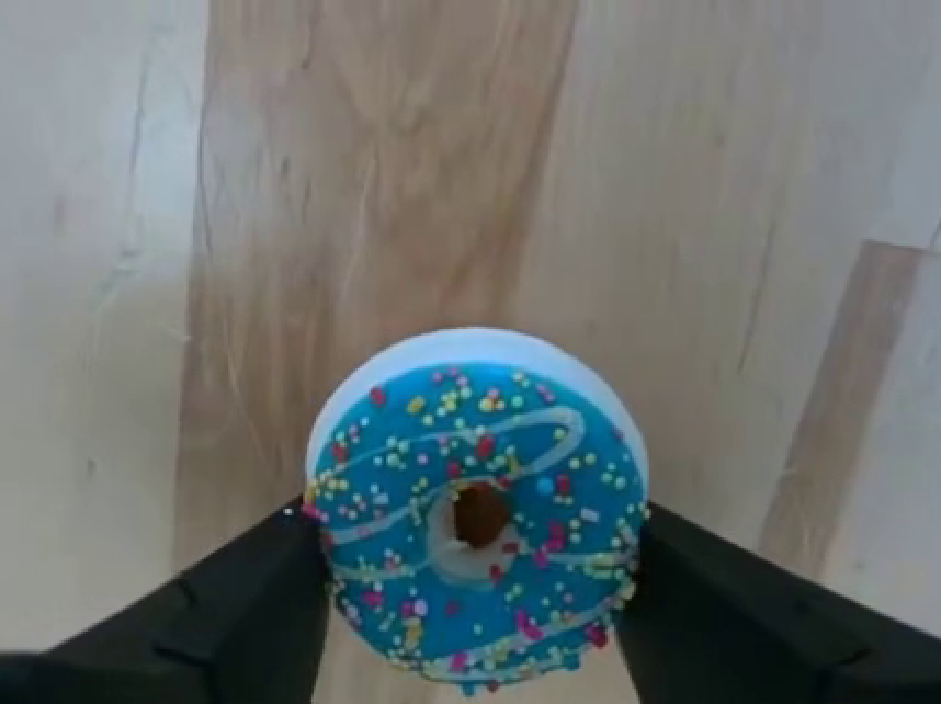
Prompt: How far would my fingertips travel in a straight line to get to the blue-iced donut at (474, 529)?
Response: 1.6 cm

